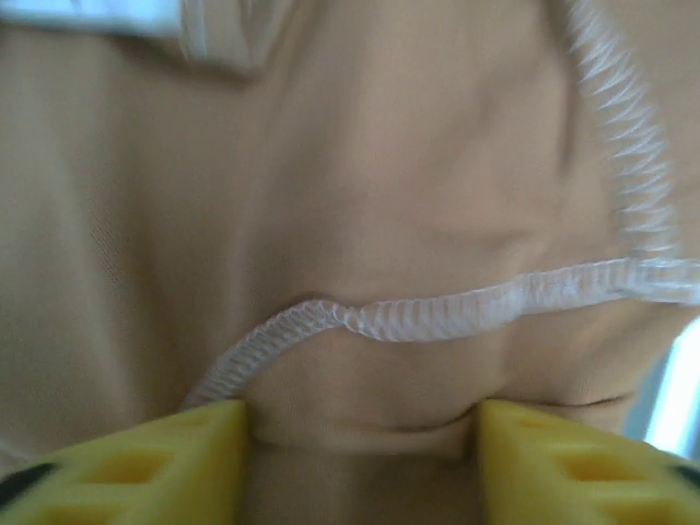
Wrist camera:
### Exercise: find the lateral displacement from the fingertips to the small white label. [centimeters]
left 4.5 cm

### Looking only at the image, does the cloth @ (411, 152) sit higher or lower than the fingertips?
higher

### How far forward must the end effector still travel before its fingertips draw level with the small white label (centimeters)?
approximately 2.7 cm

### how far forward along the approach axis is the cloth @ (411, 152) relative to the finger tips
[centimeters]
approximately 2.0 cm

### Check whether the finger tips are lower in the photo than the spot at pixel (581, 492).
no

